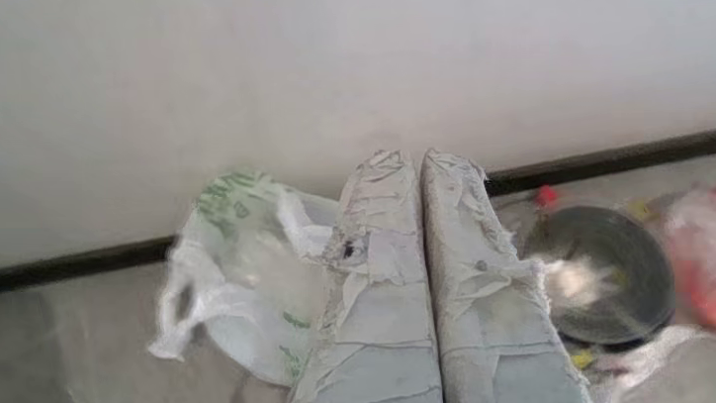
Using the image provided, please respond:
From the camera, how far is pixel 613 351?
0.672 metres

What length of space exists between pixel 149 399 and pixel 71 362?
0.115 metres

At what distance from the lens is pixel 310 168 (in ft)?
2.409

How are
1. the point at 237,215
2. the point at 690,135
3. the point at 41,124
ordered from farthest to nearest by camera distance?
the point at 690,135
the point at 237,215
the point at 41,124

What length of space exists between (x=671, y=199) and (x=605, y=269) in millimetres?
169

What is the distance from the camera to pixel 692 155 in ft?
2.763

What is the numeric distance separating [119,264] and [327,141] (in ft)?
1.122

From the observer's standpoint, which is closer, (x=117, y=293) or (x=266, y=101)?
(x=266, y=101)

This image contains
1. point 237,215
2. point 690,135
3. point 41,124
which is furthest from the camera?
point 690,135

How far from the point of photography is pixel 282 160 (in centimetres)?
70.7

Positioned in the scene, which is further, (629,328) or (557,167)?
(557,167)

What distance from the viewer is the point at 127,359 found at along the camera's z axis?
774mm

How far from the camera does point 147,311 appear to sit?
31.85 inches

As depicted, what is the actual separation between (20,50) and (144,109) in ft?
0.381

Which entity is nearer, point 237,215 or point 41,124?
point 41,124

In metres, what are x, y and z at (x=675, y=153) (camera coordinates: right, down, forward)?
(0.420, -0.062, 0.841)

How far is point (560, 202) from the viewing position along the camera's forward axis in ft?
2.466

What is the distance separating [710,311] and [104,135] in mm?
663

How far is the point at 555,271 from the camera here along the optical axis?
2.355 ft

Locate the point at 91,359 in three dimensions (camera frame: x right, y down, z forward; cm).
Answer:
(-32.4, 19.3, 77.8)

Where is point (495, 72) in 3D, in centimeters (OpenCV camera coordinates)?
(13.8, -12.9, 64.3)

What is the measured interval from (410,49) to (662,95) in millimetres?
336

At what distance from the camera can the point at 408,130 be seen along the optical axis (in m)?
0.703
